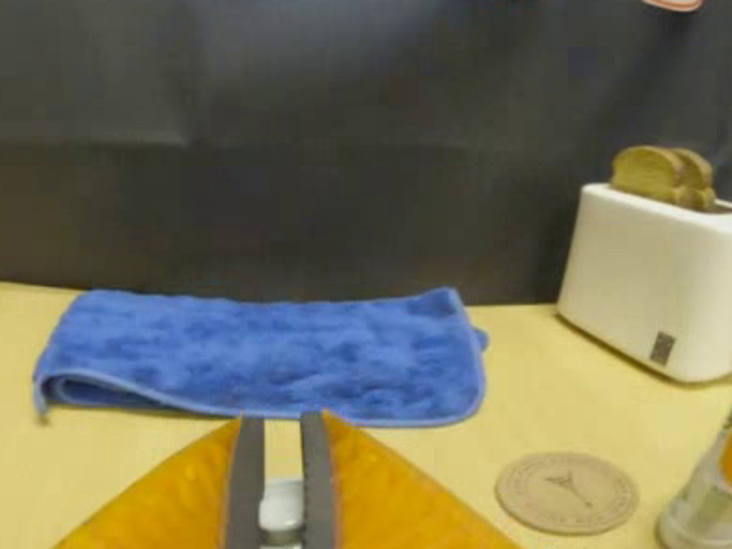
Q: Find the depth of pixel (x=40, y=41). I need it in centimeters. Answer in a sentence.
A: Pixel (x=40, y=41) sits 52.8 centimeters from the camera.
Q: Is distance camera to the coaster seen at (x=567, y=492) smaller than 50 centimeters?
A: yes
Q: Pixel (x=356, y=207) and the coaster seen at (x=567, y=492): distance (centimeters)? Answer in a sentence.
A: The Euclidean distance from pixel (x=356, y=207) to the coaster seen at (x=567, y=492) measures 42.4 centimeters.
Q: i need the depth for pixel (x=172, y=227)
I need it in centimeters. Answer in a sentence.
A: In camera coordinates, pixel (x=172, y=227) has a depth of 64.1 centimeters.
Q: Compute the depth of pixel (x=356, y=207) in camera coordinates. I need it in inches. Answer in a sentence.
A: The depth of pixel (x=356, y=207) is 26.4 inches.
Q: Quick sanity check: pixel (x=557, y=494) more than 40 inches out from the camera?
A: no
